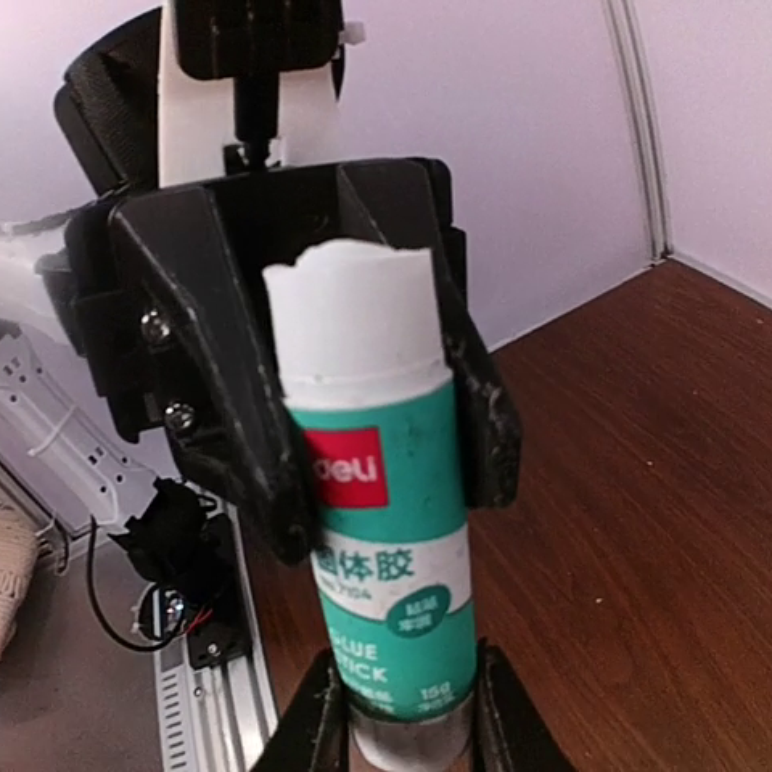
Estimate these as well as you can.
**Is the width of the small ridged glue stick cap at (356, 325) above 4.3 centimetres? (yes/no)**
no

